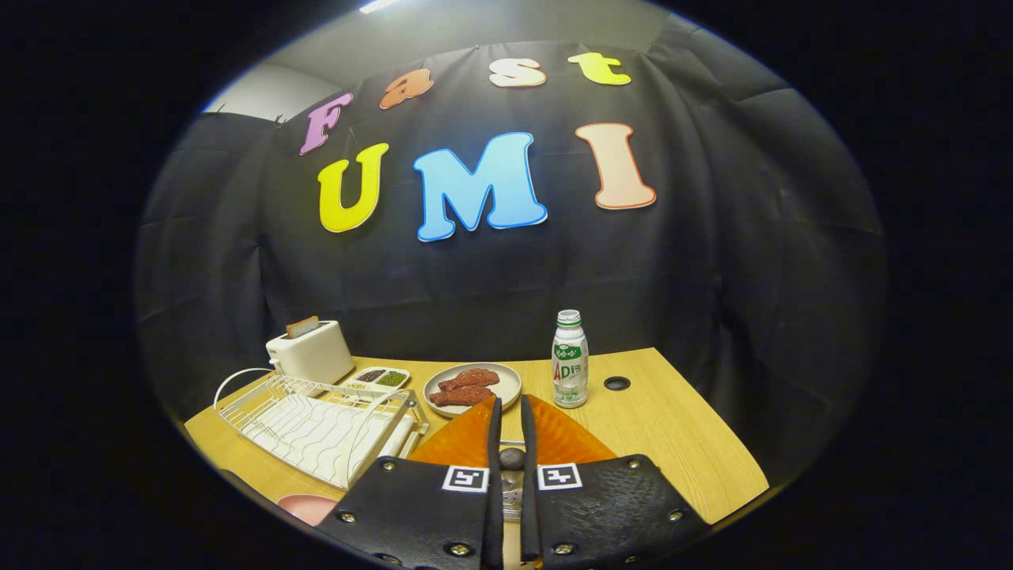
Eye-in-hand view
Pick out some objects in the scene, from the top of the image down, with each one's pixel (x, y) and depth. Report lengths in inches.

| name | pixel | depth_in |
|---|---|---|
| colorful letter | [502, 168] | 21.8 |
| colorful letter | [623, 187] | 20.8 |
| colorful letter | [334, 217] | 24.4 |
| white green bottle | [570, 347] | 14.3 |
| white toaster | [322, 355] | 18.6 |
| reddish brown sausage | [480, 377] | 19.9 |
| round white plate | [507, 389] | 18.3 |
| reddish brown sausage | [469, 395] | 17.3 |

